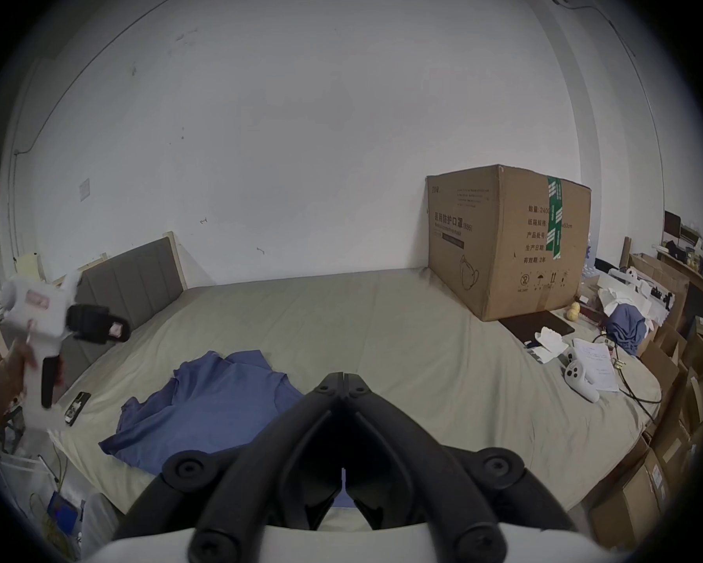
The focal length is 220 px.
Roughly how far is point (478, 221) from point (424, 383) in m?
0.53

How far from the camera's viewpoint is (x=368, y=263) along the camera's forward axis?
1208 millimetres

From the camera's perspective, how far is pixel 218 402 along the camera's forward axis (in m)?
0.40

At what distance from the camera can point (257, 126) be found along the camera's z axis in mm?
910

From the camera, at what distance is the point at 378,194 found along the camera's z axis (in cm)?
108.0

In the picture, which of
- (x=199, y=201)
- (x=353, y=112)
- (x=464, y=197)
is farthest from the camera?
(x=199, y=201)

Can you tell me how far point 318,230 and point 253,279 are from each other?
1.579ft

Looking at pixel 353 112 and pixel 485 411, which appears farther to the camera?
pixel 353 112

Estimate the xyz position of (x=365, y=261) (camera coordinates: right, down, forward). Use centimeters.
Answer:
(7.7, -10.6, 120.4)

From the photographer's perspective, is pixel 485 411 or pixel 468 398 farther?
pixel 468 398

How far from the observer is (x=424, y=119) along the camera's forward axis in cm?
92.6

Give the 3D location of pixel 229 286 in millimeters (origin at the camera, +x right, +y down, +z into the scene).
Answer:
(-685, 30, 1135)

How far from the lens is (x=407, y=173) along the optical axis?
1043mm

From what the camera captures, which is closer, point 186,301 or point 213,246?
point 186,301

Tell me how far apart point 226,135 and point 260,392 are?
4.042 feet

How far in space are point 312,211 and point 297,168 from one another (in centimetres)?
23.8

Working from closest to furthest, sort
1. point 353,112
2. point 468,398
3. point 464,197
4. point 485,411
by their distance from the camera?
1. point 485,411
2. point 468,398
3. point 464,197
4. point 353,112

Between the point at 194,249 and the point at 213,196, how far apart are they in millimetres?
349

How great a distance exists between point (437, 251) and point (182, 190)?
4.805 ft

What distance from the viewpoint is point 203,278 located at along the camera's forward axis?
3.920ft

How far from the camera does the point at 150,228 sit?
1046mm

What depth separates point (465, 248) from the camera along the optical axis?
0.77 m

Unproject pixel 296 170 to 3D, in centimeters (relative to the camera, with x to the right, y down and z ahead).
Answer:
(-27.2, -56.0, 101.9)
